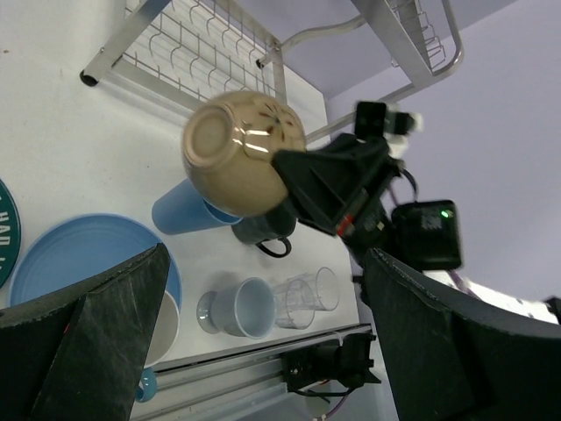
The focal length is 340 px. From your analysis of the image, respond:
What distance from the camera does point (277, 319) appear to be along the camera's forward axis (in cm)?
57.3

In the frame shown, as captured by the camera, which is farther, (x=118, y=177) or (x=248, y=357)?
(x=248, y=357)

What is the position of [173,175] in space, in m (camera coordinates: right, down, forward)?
(-0.171, -0.060, 0.556)

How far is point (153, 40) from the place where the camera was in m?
0.59

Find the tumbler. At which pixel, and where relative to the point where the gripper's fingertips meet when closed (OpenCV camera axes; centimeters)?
[184, 210], offset (-11.8, -2.0, 30.1)

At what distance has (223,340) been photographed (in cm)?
54.9

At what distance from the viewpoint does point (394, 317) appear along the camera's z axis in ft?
0.37

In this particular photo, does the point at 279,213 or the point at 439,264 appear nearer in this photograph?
the point at 439,264

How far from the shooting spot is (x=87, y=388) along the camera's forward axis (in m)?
0.09

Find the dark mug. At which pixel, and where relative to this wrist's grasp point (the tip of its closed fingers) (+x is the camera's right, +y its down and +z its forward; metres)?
(267, 230), offset (-0.013, 0.011, 0.428)

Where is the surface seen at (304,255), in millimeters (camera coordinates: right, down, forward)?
(58, 97, 784)

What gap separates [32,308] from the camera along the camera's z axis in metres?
0.08

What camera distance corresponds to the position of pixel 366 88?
1.06 meters

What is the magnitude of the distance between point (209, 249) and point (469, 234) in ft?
2.03

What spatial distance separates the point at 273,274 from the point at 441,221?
0.41 metres

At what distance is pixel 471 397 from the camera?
0.225 ft

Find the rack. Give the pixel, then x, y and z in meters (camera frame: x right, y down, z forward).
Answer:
[202, 44], at (-0.156, -0.340, 0.689)

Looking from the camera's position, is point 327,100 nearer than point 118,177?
No

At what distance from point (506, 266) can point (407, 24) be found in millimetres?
554

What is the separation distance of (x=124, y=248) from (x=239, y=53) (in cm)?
54.1
